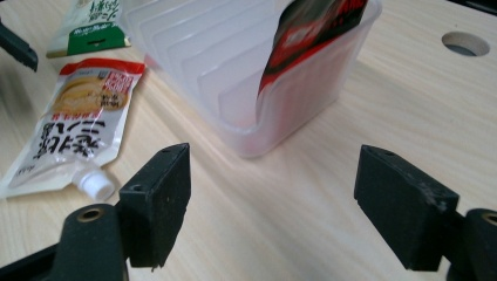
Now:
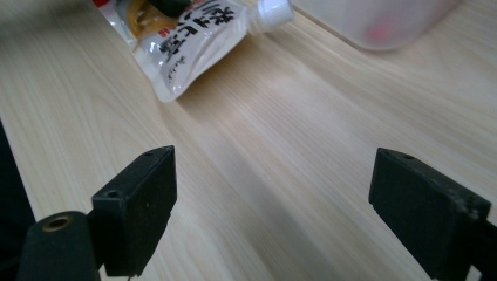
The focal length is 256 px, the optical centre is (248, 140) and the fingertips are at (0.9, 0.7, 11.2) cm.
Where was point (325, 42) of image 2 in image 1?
[212, 142]
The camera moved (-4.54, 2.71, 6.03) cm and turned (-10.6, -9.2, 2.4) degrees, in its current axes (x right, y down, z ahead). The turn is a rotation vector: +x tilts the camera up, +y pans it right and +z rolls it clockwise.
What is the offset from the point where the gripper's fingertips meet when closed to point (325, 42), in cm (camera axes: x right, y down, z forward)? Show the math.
In image 1: (212, 142)
Lens distortion: small
Corrected for the turn = (212, 142) rotated by (10.6, 9.2, -2.4) degrees = (252, 95)
Disparity in x = 252 − 325 = -73 px
Pixels from centre = 252 − 248 = 4 px
Depth = (focal length × move right − pixels from centre × move ahead) ÷ disparity = (256 × (-4.54) − 4 × 6.03) ÷ (-73) = (-1162.24 − 24.12) ÷ (-73) = -1186.36 ÷ (-73) = 16.3 cm
Right of the camera = (x − centre x) × depth ÷ focal length = (325 − 248) × 16.3 ÷ 256 = 4.9 cm
Down from the camera = (y − centre y) × depth ÷ focal length = (42 − 140) × 16.3 ÷ 256 = -6.2 cm
Offset = (right, down, depth) − fingertips = (4.9, -6.2, 16.3) − (0.9, 0.7, 11.2) = (4.0, -6.9, 5.1) cm
If I closed now, would that point be between the fingertips? no
